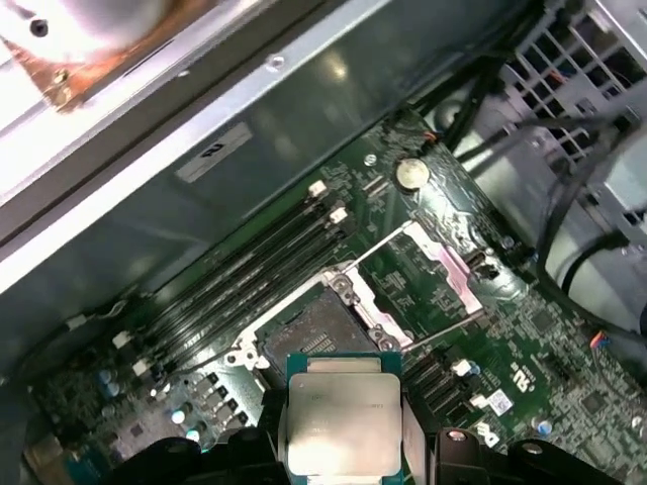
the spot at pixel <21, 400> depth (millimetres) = 210
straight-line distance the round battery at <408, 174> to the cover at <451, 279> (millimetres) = 71
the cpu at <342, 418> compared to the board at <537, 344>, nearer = cpu
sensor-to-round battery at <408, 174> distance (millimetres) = 250
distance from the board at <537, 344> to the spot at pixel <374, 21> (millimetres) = 218
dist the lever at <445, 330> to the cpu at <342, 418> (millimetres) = 122
